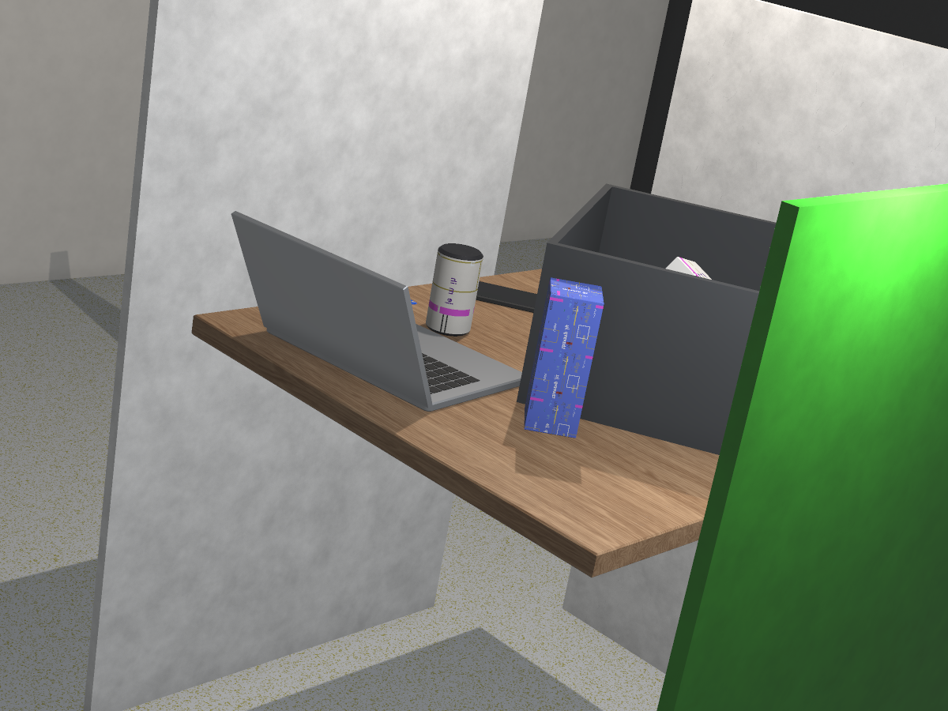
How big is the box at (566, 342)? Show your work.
Real size ~ 19.3 cm
Opposite edges: (549, 433), (578, 282)
Size in pixels = sqrt((578 - 549)**2 + (433 - 282)**2) = 154 px
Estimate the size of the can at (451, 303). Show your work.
Real size ~ 13.3 cm
Opposite edges: (446, 335), (462, 244)
Size in pixels = sqrt((462 - 446)**2 + (335 - 244)**2) = 92 px
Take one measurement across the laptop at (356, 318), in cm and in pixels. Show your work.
Real size ~ 37.8 cm
Opposite edges: (245, 263), (501, 391)
Size in pixels = sqrt((501 - 245)**2 + (391 - 263)**2) = 286 px
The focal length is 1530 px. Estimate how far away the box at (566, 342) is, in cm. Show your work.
Depth = focal length * real size / size in pixels = 1530 * 19.3 / 154 = 191.7 cm
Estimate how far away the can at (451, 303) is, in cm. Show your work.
Depth = focal length * real size / size in pixels = 1530 * 13.3 / 92 = 221.2 cm
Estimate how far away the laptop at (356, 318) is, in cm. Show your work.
Depth = focal length * real size / size in pixels = 1530 * 37.8 / 286 = 202.2 cm
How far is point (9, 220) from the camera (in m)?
4.18
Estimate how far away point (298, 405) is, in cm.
251.9
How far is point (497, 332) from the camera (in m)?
2.26
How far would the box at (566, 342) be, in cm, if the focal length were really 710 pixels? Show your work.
Depth = focal length * real size / size in pixels = 710 * 19.3 / 154 = 89.0 cm
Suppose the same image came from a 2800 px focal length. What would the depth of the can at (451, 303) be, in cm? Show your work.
Depth = focal length * real size / size in pixels = 2800 * 13.3 / 92 = 404.8 cm
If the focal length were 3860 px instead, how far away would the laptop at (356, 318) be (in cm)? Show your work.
Depth = focal length * real size / size in pixels = 3860 * 37.8 / 286 = 510.2 cm
